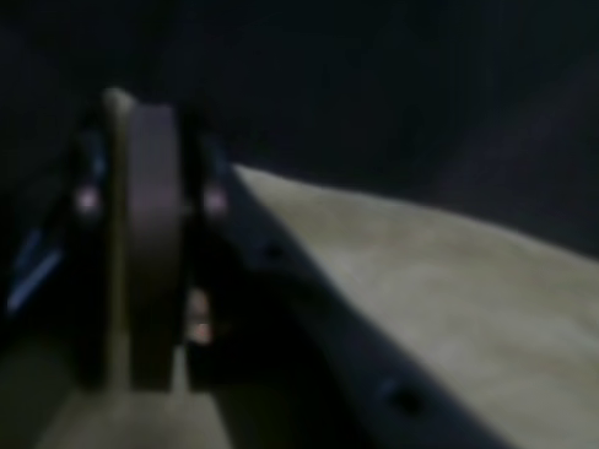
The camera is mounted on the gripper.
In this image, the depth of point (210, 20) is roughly 8 inches.
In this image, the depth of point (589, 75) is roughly 10 inches.
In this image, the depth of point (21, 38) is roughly 7 inches.
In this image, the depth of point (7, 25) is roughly 7 inches.
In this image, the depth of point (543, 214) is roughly 10 inches.
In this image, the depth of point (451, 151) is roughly 9 inches.
